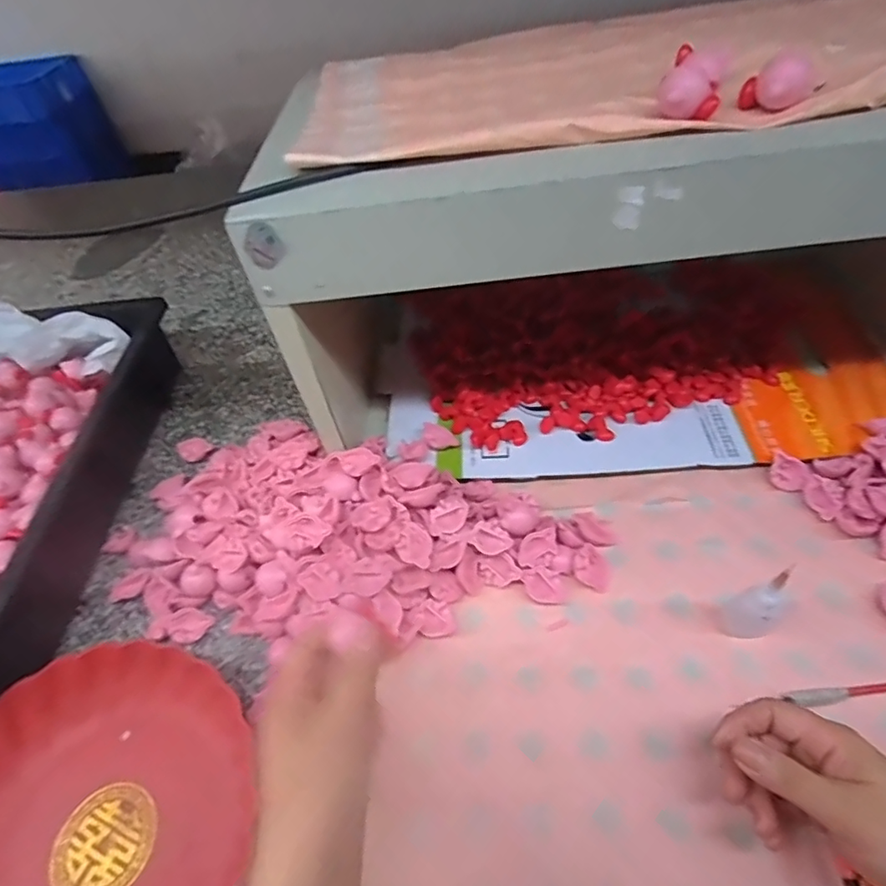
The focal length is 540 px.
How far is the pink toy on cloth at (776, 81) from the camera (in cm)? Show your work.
Edge pixels: (737, 104), (813, 66)
True size ≈ 5.2 cm
Size in the image = √((813 − 737)² + (104 − 66)²) = 85 px
Depth = focal length × true size / size in the image = 540 × 5.2 / 85 = 33.0 cm
